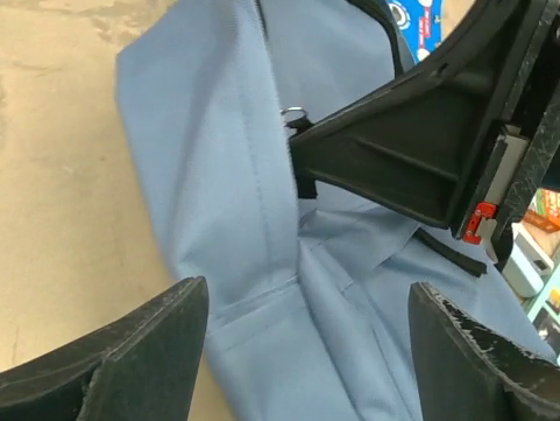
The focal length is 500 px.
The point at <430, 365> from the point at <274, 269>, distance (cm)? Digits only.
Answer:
12.1
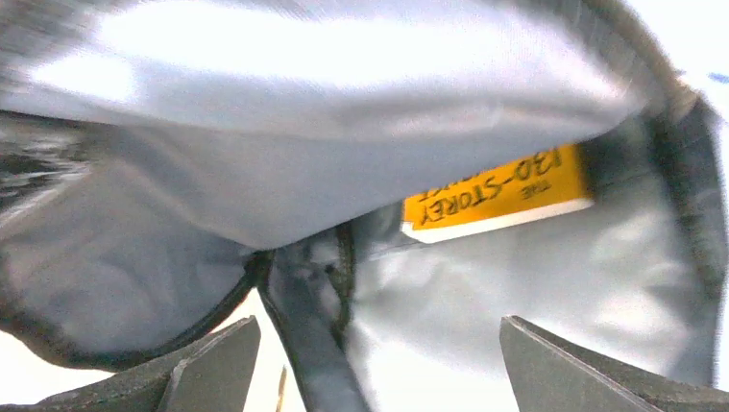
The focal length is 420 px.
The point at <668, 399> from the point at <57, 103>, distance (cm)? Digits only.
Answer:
14.4
